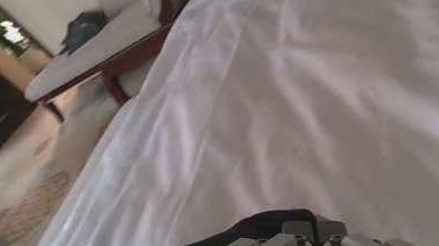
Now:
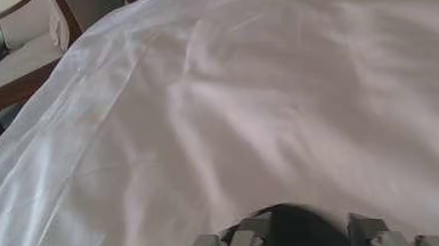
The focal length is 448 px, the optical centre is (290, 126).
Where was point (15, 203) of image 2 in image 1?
[168, 143]
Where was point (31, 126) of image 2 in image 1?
[162, 87]
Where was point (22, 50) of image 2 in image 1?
[119, 17]
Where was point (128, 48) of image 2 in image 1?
[229, 19]
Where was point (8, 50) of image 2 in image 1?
[107, 18]
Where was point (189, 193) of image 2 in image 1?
[298, 131]
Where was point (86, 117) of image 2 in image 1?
[208, 79]
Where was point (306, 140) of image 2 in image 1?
[378, 92]
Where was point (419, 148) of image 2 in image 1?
out of view
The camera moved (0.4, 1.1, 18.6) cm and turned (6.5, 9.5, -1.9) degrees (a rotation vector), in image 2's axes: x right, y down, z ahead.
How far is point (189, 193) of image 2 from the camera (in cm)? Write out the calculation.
Match in image 1: (298, 131)
Lens distortion: small
Without the rotation = (298, 131) rotated by (-6.5, -9.5, 1.9) degrees = (222, 182)
Parallax in x = 222 - 189 = 33 px
Pixels from centre = 222 - 290 = -68 px
Depth = (focal length * move right - pixels from centre * move ahead) / parallax = (448 * 0.4 - (-68) * 18.6) / 33 = (179.2 - (-1264.8)) / 33 = 1444 / 33 = 43.8 cm
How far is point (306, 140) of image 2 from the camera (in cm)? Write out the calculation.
Match in image 1: (378, 92)
Lens distortion: small
Without the rotation = (378, 92) rotated by (-6.5, -9.5, 1.9) degrees = (303, 145)
Parallax in y = 145 - 140 = 5 px, too small to triangulate
Depth by eye: about 39.8 cm
